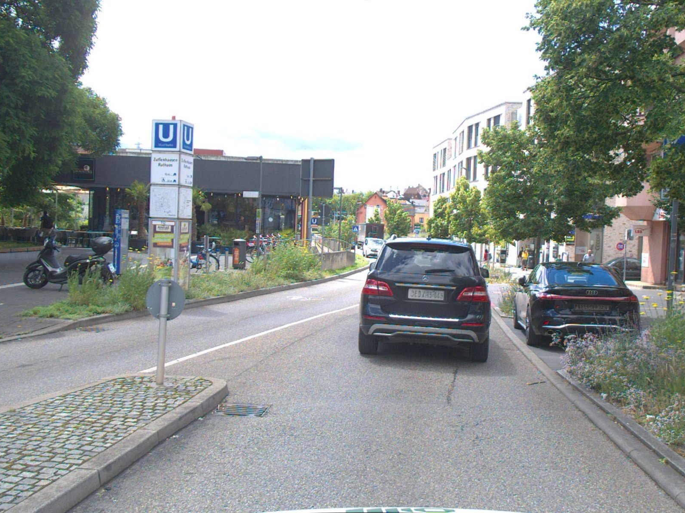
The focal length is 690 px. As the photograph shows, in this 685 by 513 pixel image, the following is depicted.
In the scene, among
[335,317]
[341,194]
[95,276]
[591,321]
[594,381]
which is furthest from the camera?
[341,194]

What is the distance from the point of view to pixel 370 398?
7.21 metres

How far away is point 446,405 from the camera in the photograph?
6.95 meters

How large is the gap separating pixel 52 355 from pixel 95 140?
70.5 ft

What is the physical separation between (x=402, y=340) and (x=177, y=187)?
29.0 ft

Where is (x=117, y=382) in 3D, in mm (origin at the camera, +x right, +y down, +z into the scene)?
(-2357, 1261, 7324)

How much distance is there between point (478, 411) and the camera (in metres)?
6.73

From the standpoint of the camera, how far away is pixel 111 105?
3166 centimetres

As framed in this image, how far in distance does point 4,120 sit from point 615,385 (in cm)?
1650

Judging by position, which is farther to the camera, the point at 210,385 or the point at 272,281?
the point at 272,281

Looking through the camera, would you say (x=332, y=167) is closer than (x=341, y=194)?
Yes

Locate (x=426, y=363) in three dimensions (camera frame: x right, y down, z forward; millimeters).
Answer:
(1163, 1411, 9506)

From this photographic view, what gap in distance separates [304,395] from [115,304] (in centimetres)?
750

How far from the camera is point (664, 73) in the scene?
23.4 feet

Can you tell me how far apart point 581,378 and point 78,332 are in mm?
8096

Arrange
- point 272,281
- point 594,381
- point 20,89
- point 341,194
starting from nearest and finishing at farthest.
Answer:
1. point 594,381
2. point 20,89
3. point 272,281
4. point 341,194

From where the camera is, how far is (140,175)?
34.5m

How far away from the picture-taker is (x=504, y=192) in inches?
767

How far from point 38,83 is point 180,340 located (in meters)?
10.9

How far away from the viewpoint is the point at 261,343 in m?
10.9

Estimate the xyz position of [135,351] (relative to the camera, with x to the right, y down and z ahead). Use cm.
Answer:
(-293, 129, 994)

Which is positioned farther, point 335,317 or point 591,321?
point 335,317

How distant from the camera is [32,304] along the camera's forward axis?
13.8m
